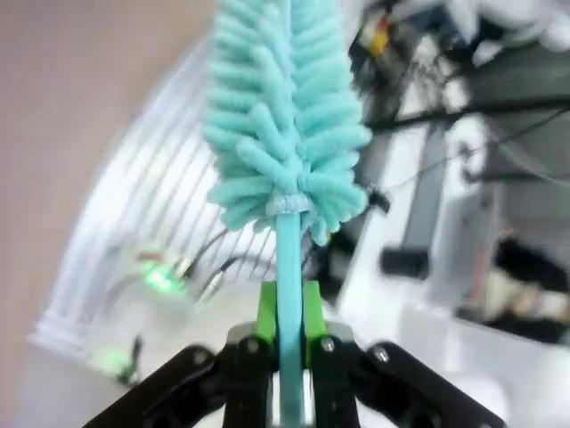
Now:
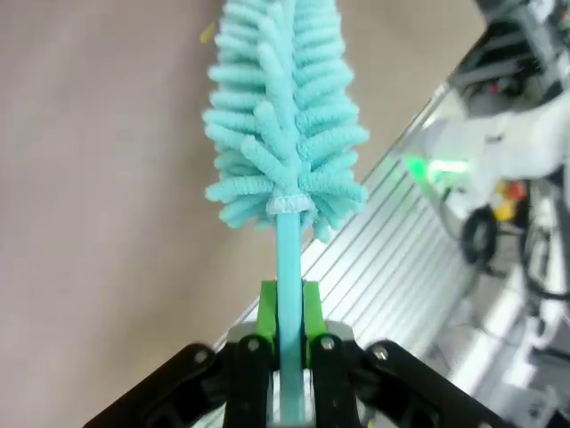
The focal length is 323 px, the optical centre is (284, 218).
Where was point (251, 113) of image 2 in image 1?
moved
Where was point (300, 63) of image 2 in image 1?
moved
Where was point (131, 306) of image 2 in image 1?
[86, 63]
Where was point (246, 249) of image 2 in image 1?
[164, 20]
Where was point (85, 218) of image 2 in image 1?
[55, 13]
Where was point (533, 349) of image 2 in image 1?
[465, 172]
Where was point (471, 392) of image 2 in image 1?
[412, 196]
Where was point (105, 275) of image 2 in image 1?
[68, 45]
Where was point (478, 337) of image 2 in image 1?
[395, 139]
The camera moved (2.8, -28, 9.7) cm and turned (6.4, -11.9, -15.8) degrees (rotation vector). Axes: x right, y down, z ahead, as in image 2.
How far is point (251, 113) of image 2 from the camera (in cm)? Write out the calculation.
In image 1: it moved, so can't triangulate
Estimated depth ≈ 12.3 cm
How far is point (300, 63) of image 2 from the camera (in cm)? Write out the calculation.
In image 1: it moved, so can't triangulate
Estimated depth ≈ 12.3 cm
